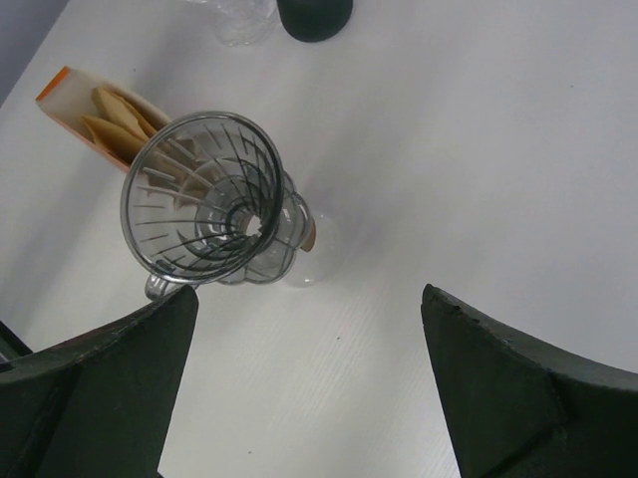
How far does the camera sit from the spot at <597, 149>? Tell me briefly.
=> The estimated depth of the spot at <597, 149> from the camera is 14.5in.
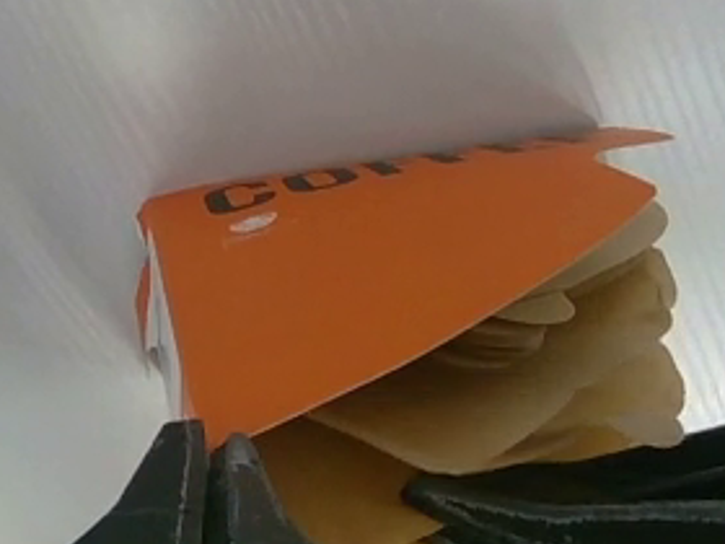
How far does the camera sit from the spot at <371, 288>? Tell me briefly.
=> The estimated depth of the spot at <371, 288> from the camera is 7.4in.
